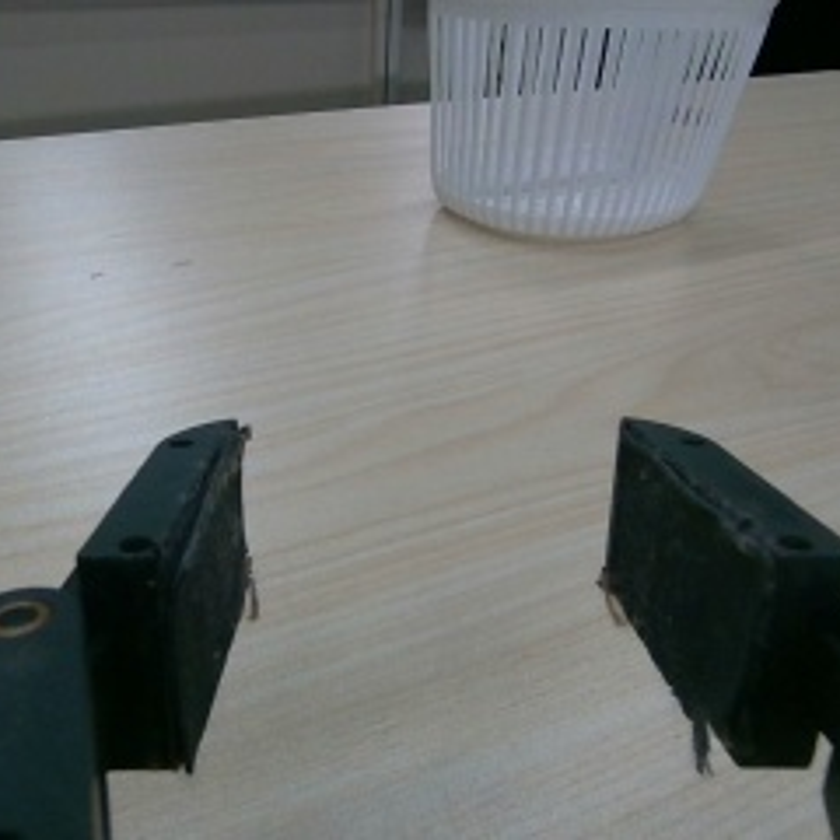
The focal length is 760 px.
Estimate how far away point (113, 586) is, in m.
0.070
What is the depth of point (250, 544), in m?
0.178
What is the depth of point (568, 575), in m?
0.172
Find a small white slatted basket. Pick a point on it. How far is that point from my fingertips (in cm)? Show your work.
Where the fingertips would meet: pixel (431, 471), depth ≈ 11.4 cm
Small white slatted basket: pixel (586, 89), depth ≈ 27.9 cm
Ahead = object depth - fingertip depth = 27.9 - 11.4 = 16.5 cm
Right of the fingertips ≈ 7.1 cm
Down from the fingertips ≈ -13.0 cm
Total distance = √(ahead² + right² + down²) = √(16.5² + 7.1² + (-13.0)²) = 22.2 cm
